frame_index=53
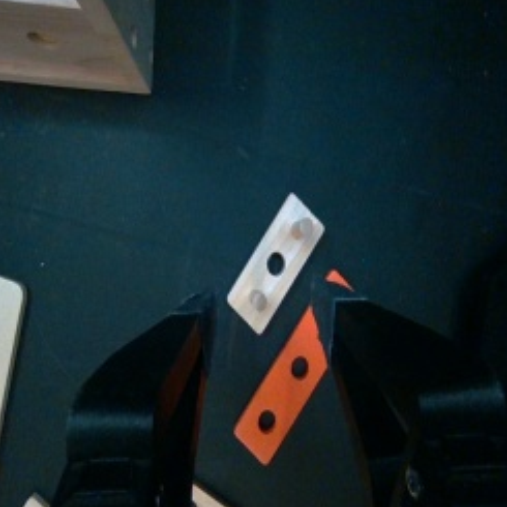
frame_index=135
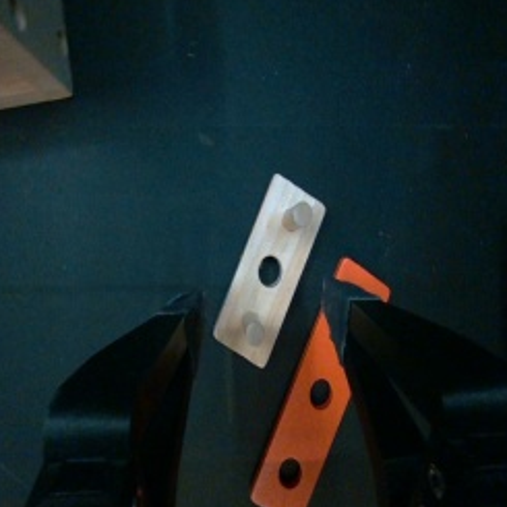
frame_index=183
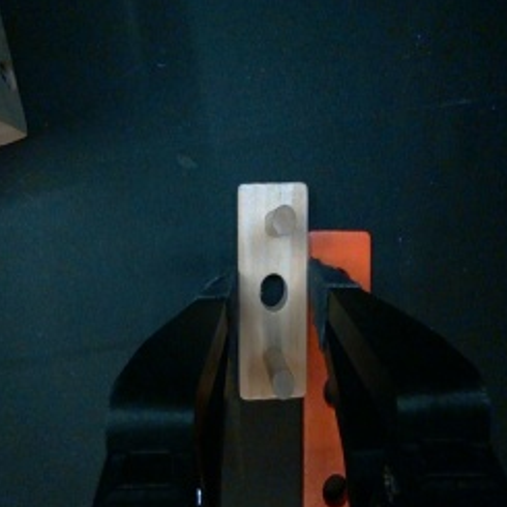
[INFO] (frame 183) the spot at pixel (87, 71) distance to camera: 14.8 cm.
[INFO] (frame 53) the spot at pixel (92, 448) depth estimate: 7.1 cm.
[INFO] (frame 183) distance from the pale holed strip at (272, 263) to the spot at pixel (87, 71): 10.8 cm.
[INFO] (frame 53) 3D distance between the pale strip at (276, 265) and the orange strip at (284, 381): 6.3 cm.
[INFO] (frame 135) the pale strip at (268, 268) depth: 18.7 cm.
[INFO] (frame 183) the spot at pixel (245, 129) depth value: 15.1 cm.
